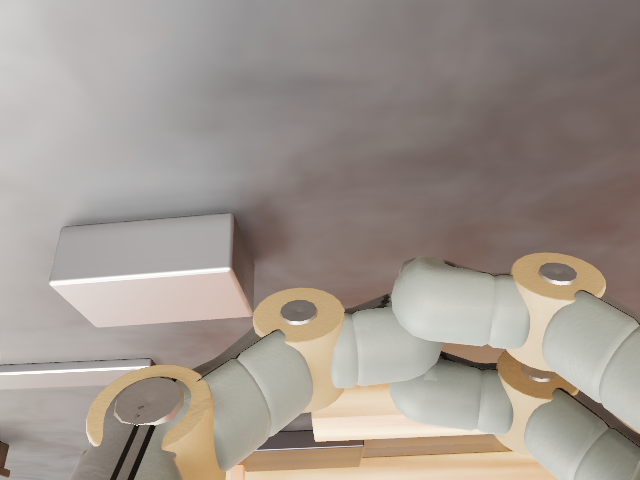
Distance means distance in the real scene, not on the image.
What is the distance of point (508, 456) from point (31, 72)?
739 millimetres

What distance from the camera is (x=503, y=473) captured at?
0.739 m

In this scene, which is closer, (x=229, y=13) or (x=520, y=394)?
(x=520, y=394)

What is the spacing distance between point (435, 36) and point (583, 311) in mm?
122

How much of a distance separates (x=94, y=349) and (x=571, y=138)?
0.323 meters

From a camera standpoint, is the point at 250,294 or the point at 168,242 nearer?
the point at 168,242

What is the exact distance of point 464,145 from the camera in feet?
0.734

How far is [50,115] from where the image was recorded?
20.1cm

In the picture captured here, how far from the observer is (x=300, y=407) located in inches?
3.58

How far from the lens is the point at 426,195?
0.251m

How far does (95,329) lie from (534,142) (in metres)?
0.281

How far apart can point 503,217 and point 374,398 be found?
246 millimetres

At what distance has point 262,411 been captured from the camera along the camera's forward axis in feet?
0.277

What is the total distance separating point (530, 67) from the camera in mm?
191

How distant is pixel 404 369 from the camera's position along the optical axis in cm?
9.6

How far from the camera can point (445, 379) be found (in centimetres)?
9.8

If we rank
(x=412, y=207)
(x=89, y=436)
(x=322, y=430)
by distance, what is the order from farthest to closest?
(x=322, y=430), (x=412, y=207), (x=89, y=436)

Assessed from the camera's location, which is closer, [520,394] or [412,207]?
[520,394]

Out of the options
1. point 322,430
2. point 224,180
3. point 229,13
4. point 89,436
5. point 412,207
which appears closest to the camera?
point 89,436

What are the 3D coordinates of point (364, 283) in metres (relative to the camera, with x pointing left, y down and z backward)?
(-0.025, 0.024, -0.322)

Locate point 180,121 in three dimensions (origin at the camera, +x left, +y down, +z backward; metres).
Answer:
(0.050, -0.042, -0.206)

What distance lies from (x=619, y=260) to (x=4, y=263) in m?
0.320

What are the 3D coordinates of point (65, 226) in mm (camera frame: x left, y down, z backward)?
(115, -6, -260)
